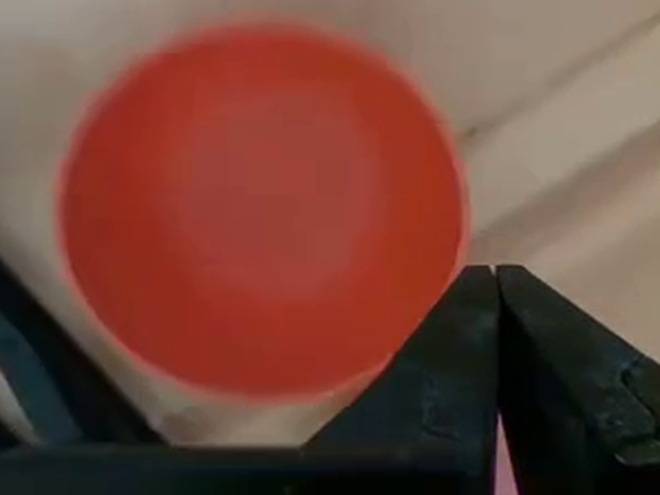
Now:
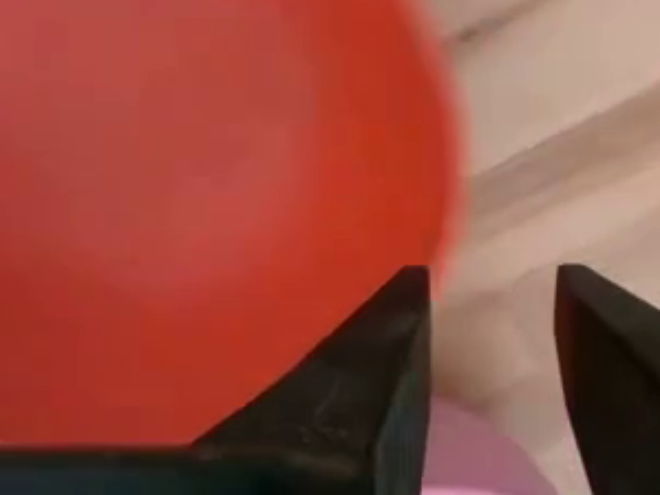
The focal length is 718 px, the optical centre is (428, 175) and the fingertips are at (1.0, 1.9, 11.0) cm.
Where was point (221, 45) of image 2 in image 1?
[321, 148]
